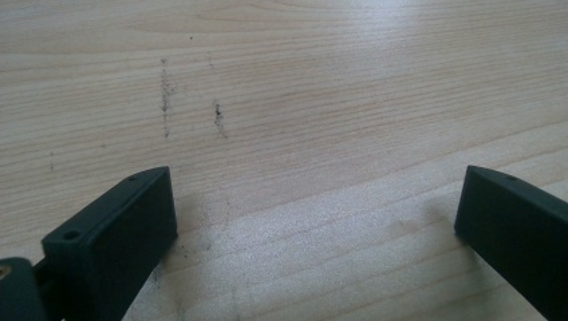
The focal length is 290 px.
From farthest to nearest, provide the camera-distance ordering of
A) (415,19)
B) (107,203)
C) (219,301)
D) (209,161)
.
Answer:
1. (415,19)
2. (209,161)
3. (219,301)
4. (107,203)

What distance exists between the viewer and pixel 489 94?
4.80 inches

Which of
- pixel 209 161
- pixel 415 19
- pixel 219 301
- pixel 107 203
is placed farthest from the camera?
pixel 415 19

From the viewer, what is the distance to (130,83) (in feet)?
0.415

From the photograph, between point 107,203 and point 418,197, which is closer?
point 107,203

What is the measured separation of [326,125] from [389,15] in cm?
7.3

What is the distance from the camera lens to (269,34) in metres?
0.138

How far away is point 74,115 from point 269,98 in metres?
0.081

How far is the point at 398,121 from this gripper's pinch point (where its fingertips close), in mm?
43

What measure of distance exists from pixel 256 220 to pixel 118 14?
128mm

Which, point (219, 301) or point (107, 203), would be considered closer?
point (107, 203)

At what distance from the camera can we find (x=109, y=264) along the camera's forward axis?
0.061 metres

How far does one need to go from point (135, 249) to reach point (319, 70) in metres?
0.099

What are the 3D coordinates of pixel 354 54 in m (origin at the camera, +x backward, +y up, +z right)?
(-0.132, 0.049, 0.032)

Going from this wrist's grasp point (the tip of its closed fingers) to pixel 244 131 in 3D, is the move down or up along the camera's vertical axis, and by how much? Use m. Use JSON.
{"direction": "up", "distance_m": 0.019}

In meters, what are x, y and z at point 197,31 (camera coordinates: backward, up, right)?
(-0.140, 0.062, -0.042)

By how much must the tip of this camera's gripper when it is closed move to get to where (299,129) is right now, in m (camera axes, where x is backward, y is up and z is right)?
(-0.002, 0.020, -0.004)

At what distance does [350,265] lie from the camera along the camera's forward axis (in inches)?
3.69

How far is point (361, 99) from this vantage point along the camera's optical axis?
12.1 cm

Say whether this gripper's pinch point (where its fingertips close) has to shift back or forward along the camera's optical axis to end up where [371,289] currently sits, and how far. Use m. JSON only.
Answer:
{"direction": "back", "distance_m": 0.023}

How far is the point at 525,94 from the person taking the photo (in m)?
0.122

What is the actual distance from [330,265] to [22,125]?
133 millimetres

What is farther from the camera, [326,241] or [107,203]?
[326,241]

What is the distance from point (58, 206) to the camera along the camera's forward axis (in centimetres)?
10.3

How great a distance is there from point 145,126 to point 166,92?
18mm

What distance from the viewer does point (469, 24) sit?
0.140 meters

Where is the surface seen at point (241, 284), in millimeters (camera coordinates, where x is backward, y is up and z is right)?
(-92, -39, -13)
